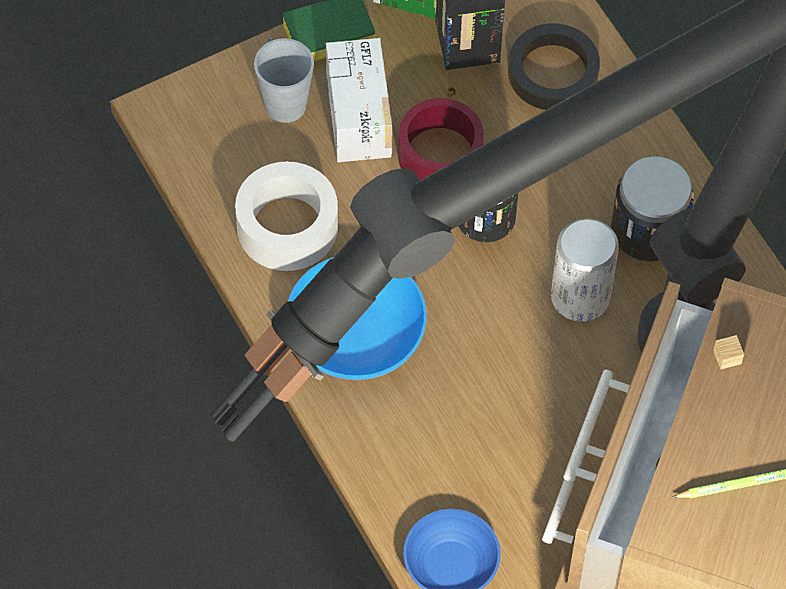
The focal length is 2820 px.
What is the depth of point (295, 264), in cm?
312.8
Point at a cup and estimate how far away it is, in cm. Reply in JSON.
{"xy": [284, 78], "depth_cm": 323.5}
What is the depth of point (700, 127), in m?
4.31
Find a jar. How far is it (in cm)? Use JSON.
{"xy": [648, 202], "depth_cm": 307.2}
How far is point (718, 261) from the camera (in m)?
2.90
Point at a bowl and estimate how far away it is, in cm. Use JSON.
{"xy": [451, 551], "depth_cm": 297.5}
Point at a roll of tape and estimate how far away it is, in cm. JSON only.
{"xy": [546, 38], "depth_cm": 327.4}
